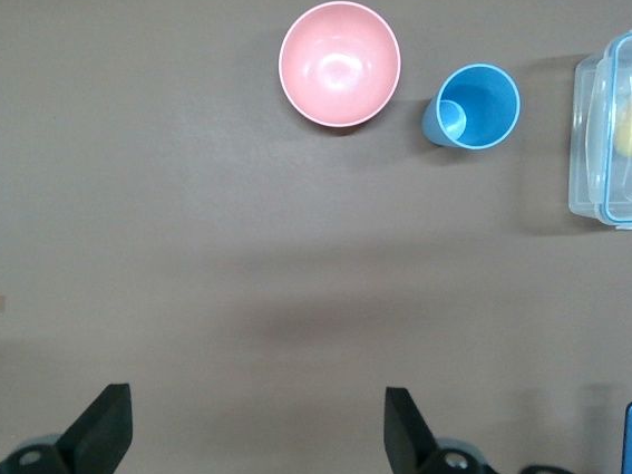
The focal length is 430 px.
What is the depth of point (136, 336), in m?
0.58
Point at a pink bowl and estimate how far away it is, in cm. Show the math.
Pixel: (340, 61)
Opposite edges: (339, 1), (339, 126)
Size in the image = 126 - 1 = 125 px
Real size ≈ 13.6 cm
Depth = focal length × real size / size in the image = 430 × 13.6 / 125 = 46.8 cm
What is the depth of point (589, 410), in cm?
56.6
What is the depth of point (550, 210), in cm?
53.9
